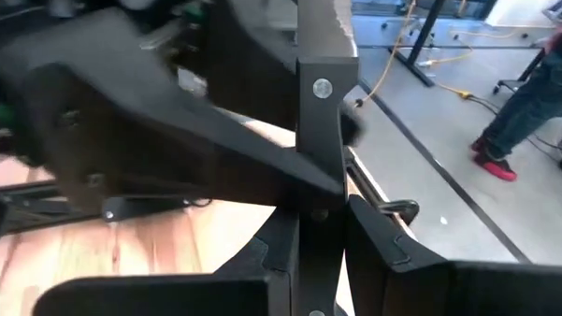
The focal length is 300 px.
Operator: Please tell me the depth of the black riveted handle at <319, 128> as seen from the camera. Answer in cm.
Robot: The depth is 9.3 centimeters.
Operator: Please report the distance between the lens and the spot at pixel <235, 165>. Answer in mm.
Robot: That's 88 millimeters.
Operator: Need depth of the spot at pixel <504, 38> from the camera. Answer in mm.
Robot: 3976 millimeters, roughly.
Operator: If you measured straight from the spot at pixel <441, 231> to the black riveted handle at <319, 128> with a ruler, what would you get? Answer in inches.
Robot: 71.4 inches
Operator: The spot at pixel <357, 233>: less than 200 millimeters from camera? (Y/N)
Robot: Y.
